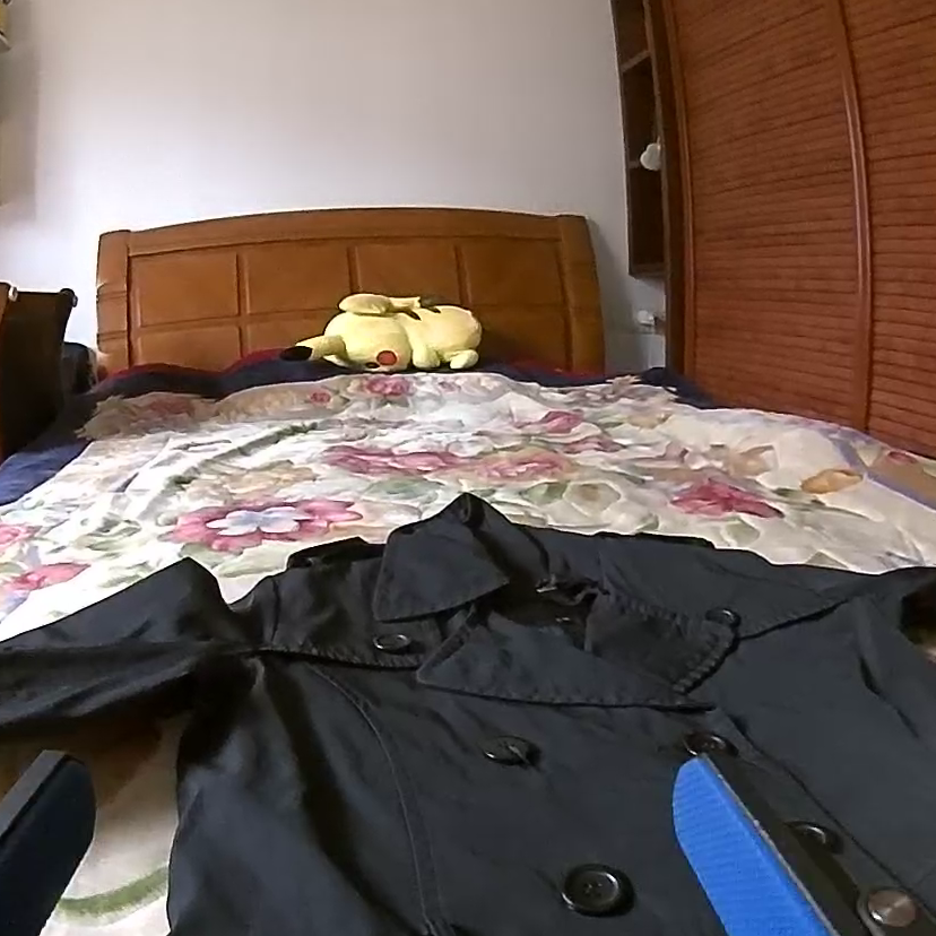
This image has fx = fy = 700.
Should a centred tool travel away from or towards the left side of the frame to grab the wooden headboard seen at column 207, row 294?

towards

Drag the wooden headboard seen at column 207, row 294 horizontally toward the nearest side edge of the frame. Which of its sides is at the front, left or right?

left

